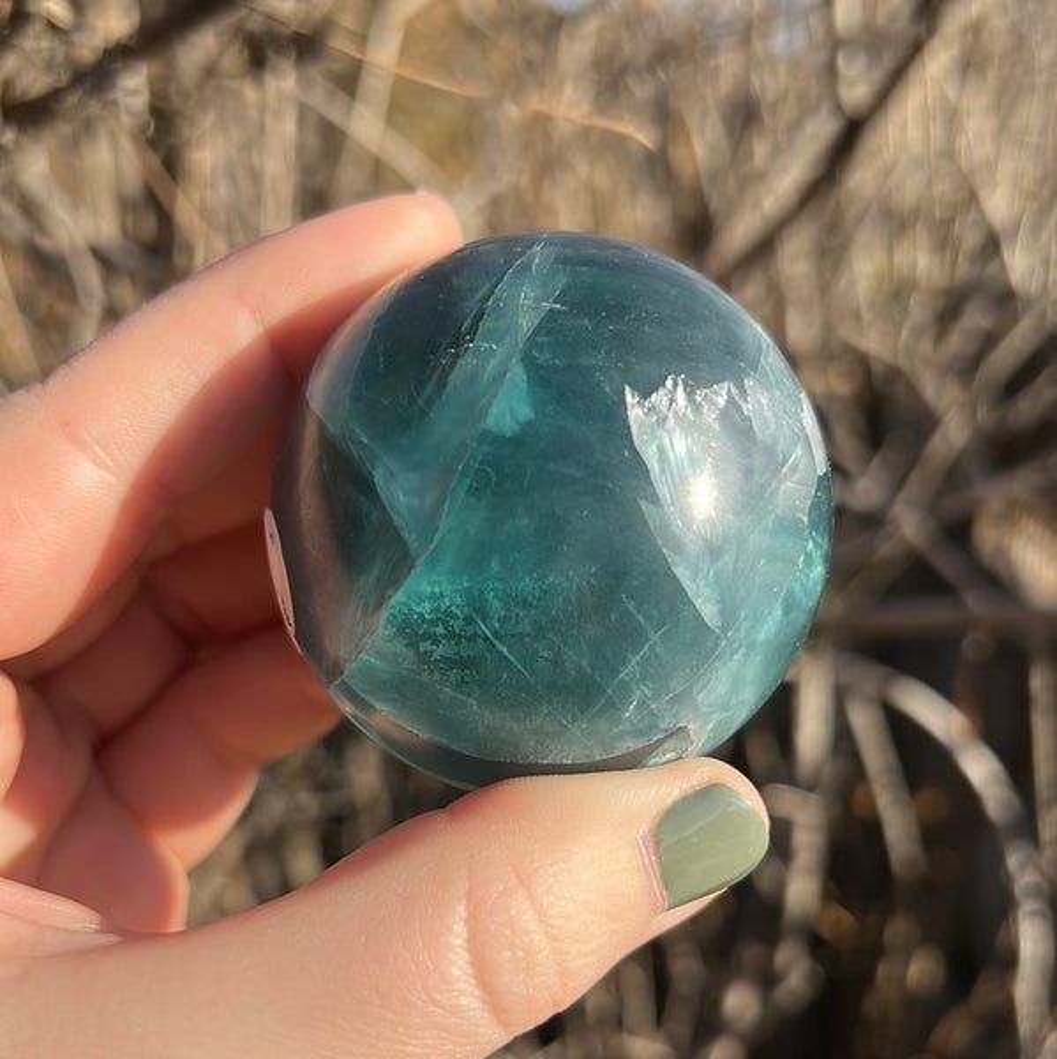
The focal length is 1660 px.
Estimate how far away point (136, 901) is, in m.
0.216
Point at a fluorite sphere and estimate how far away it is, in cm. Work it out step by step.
Location: (553, 514)
Endpoints: (283, 599), (817, 429)
Size in the image = sqrt((817 - 283)^2 + (599 - 429)^2) = 560 px
Actual size: about 5.5 cm
Distance from the camera = focal length * actual size / size in the image = 1660 * 5.5 / 560 = 16.3 cm
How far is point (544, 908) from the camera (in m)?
0.166
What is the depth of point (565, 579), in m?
0.156
